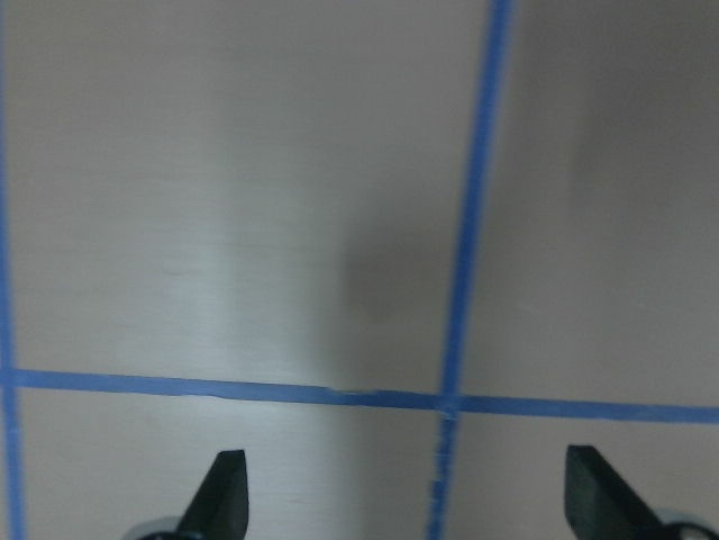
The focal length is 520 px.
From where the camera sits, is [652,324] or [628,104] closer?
[628,104]

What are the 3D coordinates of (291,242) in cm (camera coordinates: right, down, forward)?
(-3.6, -1.5, 26.7)

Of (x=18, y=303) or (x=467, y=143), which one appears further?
(x=18, y=303)

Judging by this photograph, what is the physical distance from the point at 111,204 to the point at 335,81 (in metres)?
0.129

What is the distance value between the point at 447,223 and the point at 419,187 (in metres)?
0.023

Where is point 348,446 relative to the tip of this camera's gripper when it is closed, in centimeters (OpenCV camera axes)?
(-2.0, 3.9, 12.8)

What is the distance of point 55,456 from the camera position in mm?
293

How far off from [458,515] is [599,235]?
0.565 ft

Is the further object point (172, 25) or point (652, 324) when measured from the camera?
point (652, 324)

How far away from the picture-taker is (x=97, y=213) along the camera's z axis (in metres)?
0.266

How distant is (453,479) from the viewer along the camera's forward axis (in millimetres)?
291

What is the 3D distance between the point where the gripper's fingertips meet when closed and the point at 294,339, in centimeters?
12.8

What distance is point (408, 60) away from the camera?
0.248 m

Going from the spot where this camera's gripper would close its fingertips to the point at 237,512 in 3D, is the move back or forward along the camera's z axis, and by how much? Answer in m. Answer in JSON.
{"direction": "back", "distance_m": 0.026}

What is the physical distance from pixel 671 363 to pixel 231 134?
0.256m

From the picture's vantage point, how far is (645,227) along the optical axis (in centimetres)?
26.1

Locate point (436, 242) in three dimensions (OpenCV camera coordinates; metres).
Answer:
(0.038, -0.015, 0.265)

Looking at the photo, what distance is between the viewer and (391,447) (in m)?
0.288

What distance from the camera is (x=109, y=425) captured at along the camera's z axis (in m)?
0.289

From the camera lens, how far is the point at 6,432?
291 mm

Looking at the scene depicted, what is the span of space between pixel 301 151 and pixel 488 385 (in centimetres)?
15.6

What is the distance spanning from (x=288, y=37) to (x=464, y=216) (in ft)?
0.397

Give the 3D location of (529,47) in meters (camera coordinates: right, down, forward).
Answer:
(0.079, -0.106, 0.246)

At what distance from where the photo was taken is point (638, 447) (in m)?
0.284

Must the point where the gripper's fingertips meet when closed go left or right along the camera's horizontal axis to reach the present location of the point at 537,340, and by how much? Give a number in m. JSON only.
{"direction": "right", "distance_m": 0.080}
